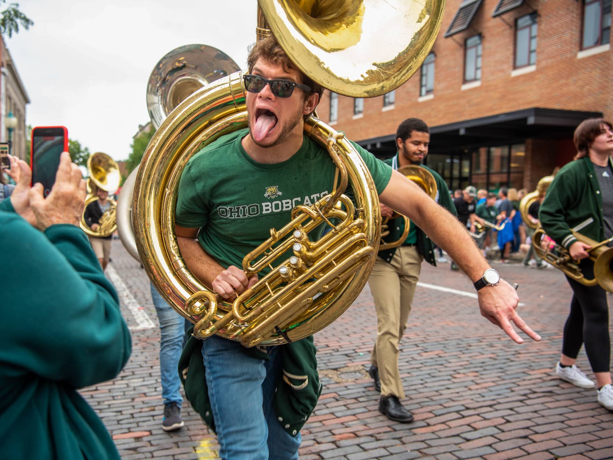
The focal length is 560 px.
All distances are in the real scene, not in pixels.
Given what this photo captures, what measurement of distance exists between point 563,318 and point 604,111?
11.4 m

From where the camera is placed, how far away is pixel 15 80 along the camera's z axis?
203ft

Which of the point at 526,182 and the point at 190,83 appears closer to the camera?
the point at 190,83

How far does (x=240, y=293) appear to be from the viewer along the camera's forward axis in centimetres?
213

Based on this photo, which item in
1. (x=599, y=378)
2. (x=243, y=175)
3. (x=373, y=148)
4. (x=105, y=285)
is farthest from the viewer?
(x=373, y=148)

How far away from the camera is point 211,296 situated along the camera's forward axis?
210 cm

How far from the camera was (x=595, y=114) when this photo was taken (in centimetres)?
1639

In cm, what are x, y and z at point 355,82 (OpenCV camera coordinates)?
(17, -52, 197)

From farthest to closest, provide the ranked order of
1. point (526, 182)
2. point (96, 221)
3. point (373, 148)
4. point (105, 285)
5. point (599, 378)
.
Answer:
1. point (373, 148)
2. point (526, 182)
3. point (96, 221)
4. point (599, 378)
5. point (105, 285)

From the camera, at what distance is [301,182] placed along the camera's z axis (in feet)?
7.45

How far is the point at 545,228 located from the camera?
4.50 metres

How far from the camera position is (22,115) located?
73181 millimetres

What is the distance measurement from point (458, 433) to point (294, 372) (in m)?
1.83

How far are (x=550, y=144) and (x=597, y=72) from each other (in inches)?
122

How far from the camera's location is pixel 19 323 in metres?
1.06

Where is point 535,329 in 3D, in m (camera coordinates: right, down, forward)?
(2.61, 1.13, 6.46)

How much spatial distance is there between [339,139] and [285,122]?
0.88ft

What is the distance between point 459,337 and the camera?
6124 millimetres

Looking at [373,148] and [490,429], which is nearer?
[490,429]

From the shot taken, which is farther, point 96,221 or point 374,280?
point 96,221

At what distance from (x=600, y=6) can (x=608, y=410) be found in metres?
15.6

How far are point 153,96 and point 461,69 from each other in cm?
1992

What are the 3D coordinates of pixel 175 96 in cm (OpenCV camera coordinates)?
(-93, -95, 395)
